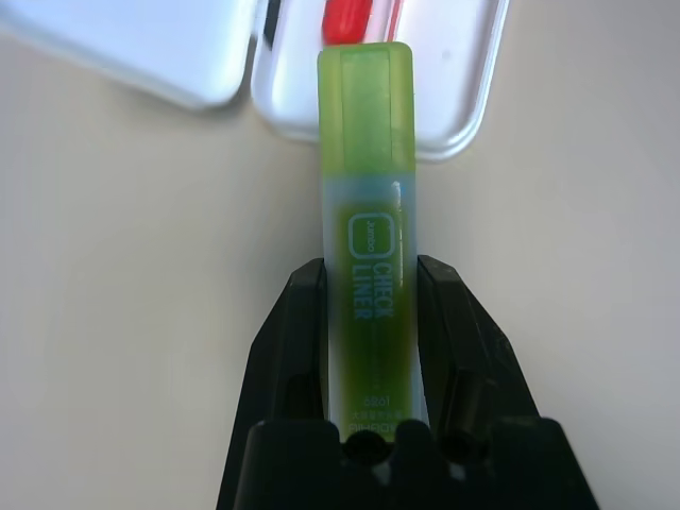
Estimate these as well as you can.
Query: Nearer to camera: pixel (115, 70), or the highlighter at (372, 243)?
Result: The highlighter at (372, 243).
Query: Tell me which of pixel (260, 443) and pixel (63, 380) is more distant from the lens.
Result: Pixel (63, 380) is further away.
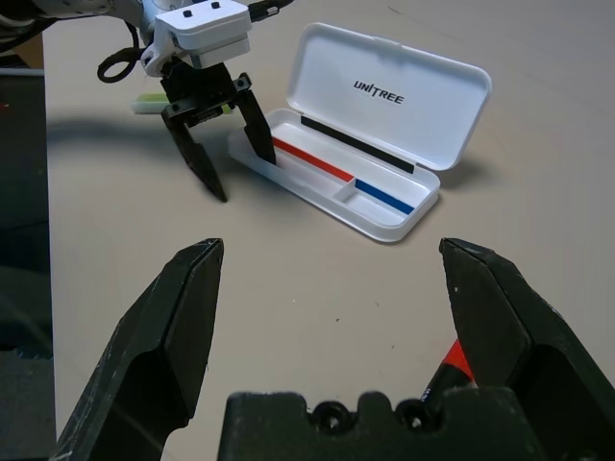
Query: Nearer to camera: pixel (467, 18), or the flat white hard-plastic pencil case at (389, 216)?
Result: The flat white hard-plastic pencil case at (389, 216).
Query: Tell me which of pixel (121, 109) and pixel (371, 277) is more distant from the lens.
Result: Pixel (121, 109) is further away.
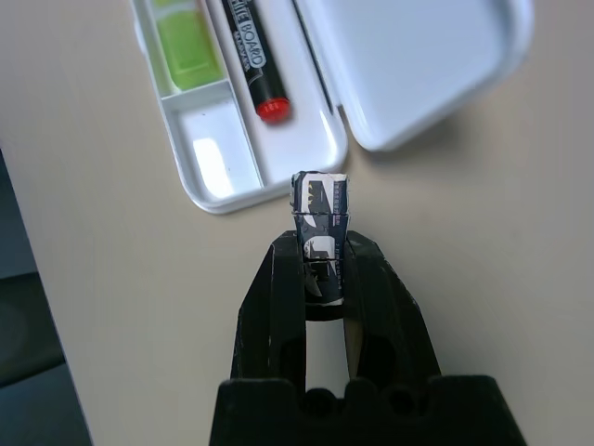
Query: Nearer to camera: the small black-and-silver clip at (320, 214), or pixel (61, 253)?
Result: The small black-and-silver clip at (320, 214).
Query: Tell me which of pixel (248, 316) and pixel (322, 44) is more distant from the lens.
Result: Pixel (322, 44) is further away.
